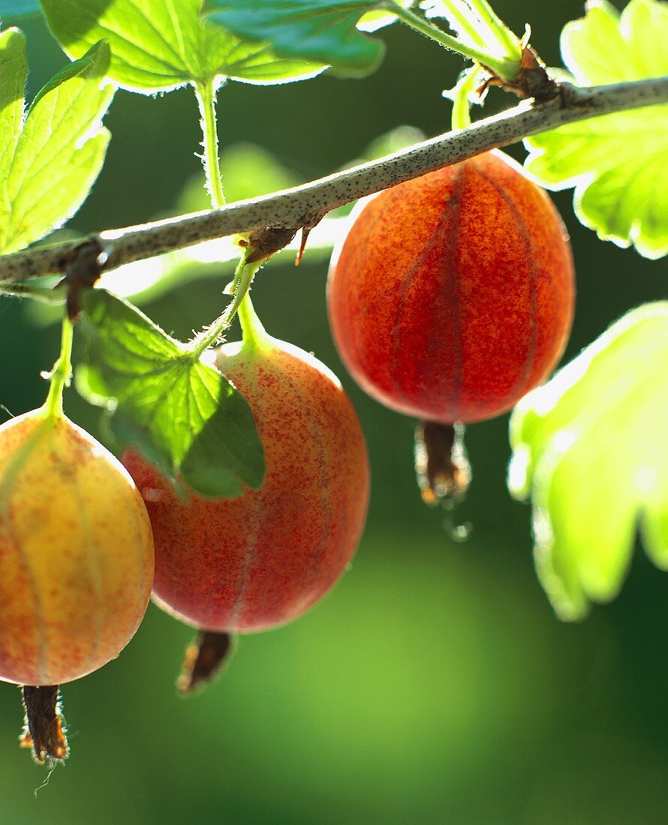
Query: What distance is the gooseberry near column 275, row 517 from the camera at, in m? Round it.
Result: 0.10 meters
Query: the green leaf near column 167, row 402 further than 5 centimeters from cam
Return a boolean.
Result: true
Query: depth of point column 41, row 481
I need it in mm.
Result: 94 millimeters
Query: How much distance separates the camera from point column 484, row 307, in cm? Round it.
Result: 11 centimeters
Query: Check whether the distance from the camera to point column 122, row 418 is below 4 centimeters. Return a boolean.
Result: false
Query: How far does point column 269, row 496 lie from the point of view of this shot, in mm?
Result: 103 millimeters
